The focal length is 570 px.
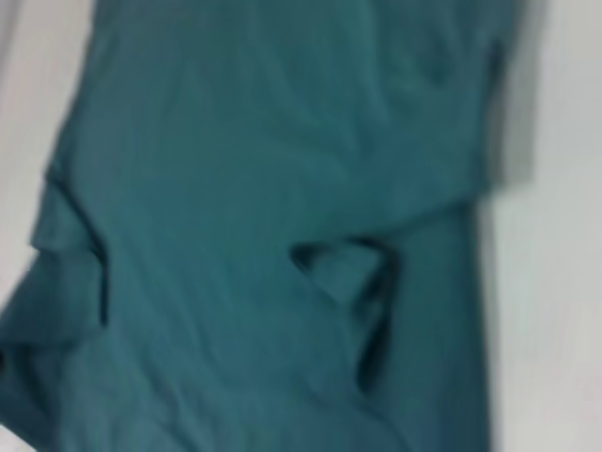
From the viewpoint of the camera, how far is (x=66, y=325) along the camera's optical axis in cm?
52.6

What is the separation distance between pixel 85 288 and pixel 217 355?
19.8 centimetres

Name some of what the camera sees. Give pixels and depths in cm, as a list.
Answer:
- shirt [272,189]: 39.2 cm

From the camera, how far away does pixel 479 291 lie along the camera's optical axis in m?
0.275

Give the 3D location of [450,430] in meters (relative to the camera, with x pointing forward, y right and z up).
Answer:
(0.264, 0.066, -0.093)

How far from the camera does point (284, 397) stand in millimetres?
337

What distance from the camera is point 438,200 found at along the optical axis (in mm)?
283

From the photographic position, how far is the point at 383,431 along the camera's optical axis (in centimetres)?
28.7

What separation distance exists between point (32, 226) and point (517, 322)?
1.867 ft

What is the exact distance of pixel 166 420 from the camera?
0.404 m

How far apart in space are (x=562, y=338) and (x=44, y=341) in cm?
45.8

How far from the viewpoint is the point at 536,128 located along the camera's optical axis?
0.905 ft

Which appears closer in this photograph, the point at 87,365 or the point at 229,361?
the point at 229,361

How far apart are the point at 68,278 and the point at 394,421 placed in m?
0.377

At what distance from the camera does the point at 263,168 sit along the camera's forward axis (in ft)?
1.325

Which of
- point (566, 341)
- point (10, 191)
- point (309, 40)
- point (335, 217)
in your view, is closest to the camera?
point (566, 341)

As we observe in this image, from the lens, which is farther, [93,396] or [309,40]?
[93,396]

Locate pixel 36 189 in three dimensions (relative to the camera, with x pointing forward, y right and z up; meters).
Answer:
(0.676, -0.318, 0.045)
